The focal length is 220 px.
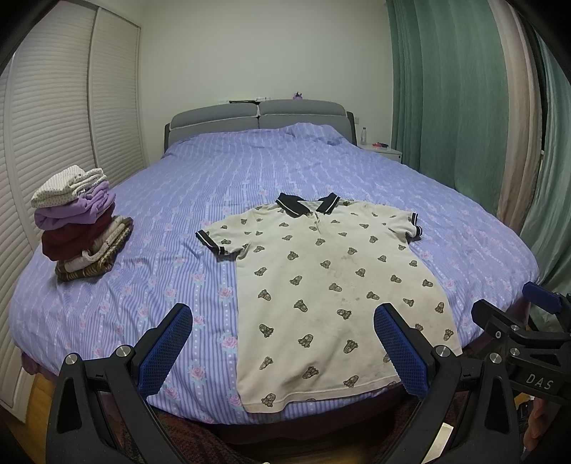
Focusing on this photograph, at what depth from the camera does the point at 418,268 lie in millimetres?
367

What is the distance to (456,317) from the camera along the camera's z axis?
0.282 m

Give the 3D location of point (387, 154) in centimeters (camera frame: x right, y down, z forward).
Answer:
(112.5, -95.3, 204.9)

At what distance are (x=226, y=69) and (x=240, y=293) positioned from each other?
235.8cm

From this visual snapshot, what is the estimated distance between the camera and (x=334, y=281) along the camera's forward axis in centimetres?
35.7

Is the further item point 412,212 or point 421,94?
point 421,94

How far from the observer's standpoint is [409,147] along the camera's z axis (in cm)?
181.6

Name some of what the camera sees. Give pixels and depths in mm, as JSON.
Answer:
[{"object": "cream polo shirt", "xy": [321, 281], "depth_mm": 356}, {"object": "bed", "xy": [249, 178], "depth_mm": 751}]

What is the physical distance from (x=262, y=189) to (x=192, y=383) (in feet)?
1.773

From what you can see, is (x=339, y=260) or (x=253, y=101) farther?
(x=253, y=101)

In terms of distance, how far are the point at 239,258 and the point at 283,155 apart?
80.6cm

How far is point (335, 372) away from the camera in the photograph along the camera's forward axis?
0.254 meters

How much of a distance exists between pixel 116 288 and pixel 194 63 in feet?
7.899

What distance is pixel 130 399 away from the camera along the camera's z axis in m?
0.042

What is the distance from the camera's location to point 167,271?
37.7 cm

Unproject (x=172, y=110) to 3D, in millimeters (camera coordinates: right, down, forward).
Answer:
(-1184, -1420, 1830)

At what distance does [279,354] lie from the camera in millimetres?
266

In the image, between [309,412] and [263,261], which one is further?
[263,261]
